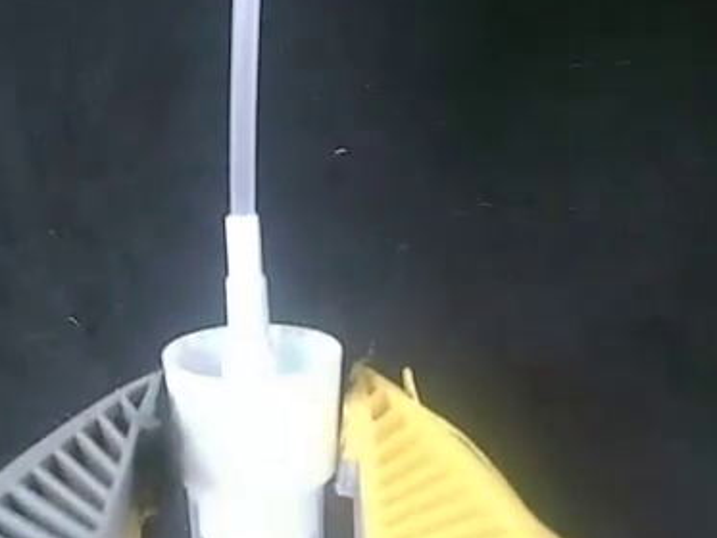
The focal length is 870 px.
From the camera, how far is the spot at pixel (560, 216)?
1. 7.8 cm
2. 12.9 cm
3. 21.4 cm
3

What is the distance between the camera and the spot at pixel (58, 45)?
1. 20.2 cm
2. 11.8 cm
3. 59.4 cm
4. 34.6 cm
1

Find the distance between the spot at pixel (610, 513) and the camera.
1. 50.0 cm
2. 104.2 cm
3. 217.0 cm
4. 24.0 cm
4

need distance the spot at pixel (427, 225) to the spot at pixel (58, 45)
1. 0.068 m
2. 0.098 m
2

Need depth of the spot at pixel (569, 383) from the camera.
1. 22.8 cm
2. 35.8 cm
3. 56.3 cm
1

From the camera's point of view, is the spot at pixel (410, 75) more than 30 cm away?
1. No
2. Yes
1

